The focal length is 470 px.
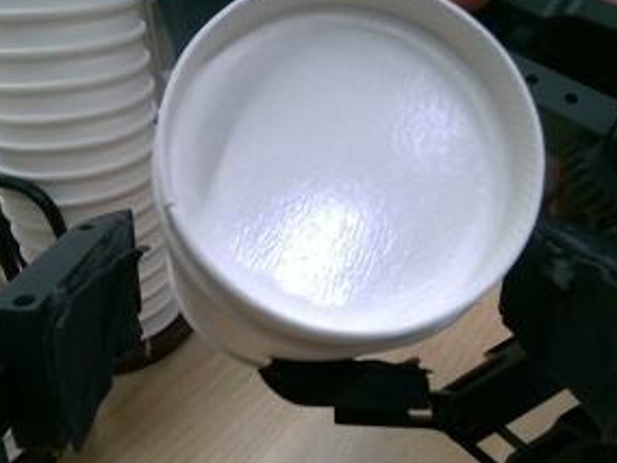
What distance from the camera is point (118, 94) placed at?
20.7 cm

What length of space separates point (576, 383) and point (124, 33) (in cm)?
20.8

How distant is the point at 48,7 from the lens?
175mm

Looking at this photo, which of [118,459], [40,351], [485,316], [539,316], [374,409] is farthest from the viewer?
[485,316]

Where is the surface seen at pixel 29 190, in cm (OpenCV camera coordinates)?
(-12.6, -1.9, 20.4)

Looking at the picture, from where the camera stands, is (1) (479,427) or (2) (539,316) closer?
(2) (539,316)

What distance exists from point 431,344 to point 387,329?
225mm

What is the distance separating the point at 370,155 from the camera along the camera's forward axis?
0.320 feet

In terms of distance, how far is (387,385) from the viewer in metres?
0.11

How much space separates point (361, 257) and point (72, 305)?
51 millimetres

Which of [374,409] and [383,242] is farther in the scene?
[374,409]

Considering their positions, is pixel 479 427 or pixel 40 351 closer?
pixel 40 351

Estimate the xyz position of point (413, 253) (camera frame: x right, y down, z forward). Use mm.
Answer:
(20, 4, 92)

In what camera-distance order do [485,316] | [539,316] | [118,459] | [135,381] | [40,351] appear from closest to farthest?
[40,351]
[539,316]
[118,459]
[135,381]
[485,316]

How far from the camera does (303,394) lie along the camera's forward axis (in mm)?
112

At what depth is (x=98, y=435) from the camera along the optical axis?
0.24 metres

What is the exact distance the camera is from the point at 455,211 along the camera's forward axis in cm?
9.5

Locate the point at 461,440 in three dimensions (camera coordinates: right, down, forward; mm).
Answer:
(37, 50, 116)

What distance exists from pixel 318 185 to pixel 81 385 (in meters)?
0.06

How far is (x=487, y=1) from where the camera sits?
12.8cm

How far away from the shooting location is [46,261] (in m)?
0.07

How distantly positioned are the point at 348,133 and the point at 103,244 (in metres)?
0.05
